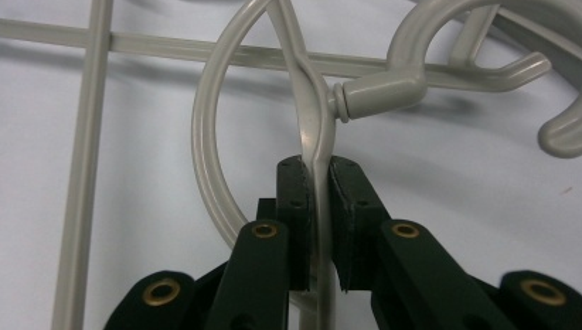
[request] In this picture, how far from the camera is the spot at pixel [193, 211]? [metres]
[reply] Roughly 0.136 metres
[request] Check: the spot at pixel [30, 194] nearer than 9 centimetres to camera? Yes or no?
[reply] No
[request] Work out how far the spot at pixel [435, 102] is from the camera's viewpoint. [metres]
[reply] Roughly 0.143 metres
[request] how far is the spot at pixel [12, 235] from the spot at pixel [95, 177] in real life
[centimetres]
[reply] Roughly 4.4 centimetres
